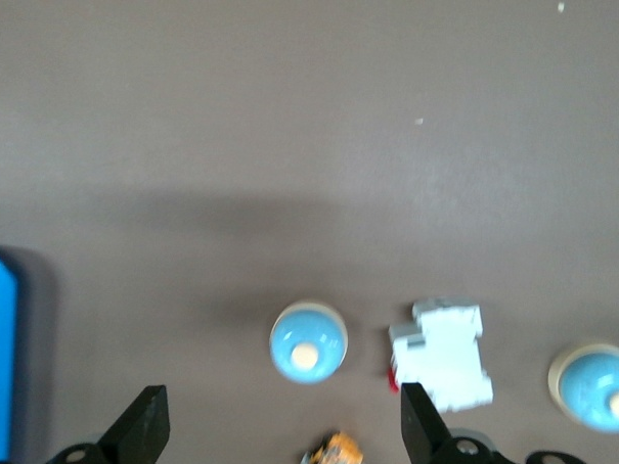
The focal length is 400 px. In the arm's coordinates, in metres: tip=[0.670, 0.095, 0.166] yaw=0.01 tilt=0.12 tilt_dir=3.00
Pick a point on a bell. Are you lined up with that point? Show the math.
Bell: at (308, 342)
Going straight down, the gripper lands at: (318, 297)
Offset right in the image ≈ -0.005 m
Offset up in the image ≈ -0.026 m
Image right, in the arm's axes = (cos(yaw), sin(yaw)) = (cos(0.01), sin(0.01)) = (1.000, 0.010)
Image up, in the arm's axes = (-sin(yaw), cos(yaw)) = (-0.010, 1.000)
Move = offset right × image right + offset up × image up = -0.005 × (1.000, 0.010) + (-0.026) × (-0.010, 1.000) = (-0.005, -0.026) m
New position = tip + move = (0.670, 0.095) + (-0.005, -0.026) = (0.665, 0.069) m
Distance to move = √((-0.005)² + (-0.026)²) = 0.026 m
Lined up (within 0.02 m)? 0.026 ≥ 0.02, so no
